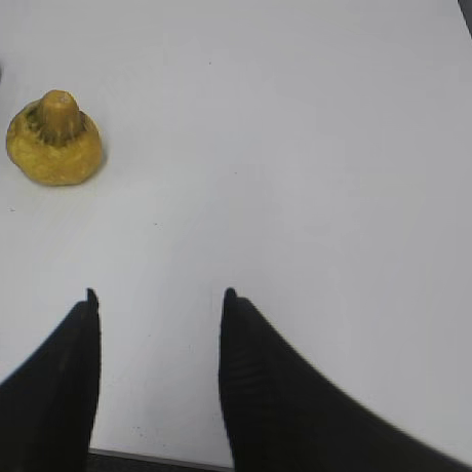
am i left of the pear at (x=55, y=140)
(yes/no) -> No
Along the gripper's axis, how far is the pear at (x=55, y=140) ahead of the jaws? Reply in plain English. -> Around 27.0 cm forward.
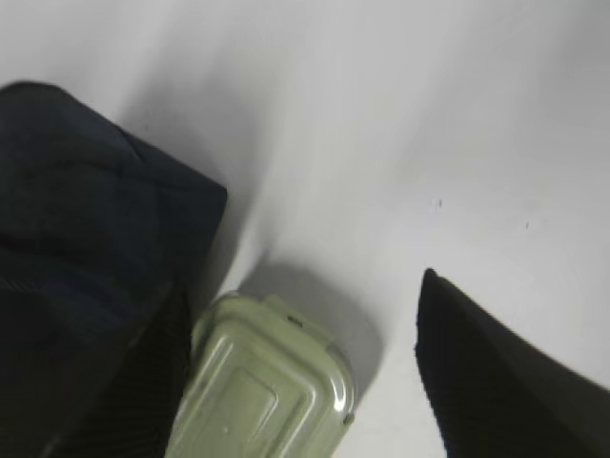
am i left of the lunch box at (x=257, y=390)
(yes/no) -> No
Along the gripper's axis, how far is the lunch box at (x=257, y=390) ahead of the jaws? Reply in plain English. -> Around 9.5 cm forward.
